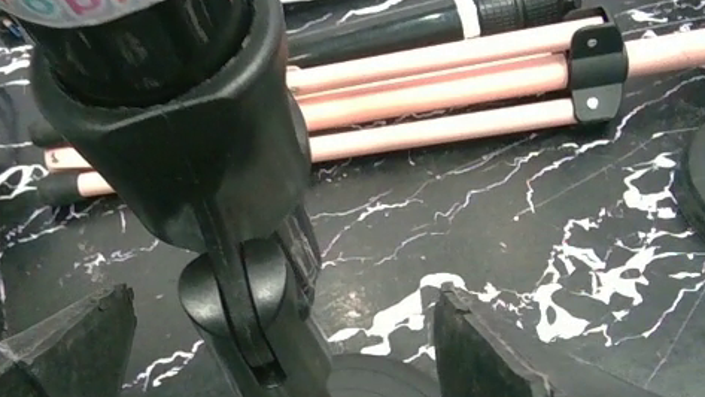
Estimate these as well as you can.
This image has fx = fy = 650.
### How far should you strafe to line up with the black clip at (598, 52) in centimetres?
15.6 centimetres to the right

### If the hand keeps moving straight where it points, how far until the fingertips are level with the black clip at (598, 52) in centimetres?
19.3 centimetres

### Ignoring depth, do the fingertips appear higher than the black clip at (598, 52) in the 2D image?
no

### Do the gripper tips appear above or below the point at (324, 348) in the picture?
above

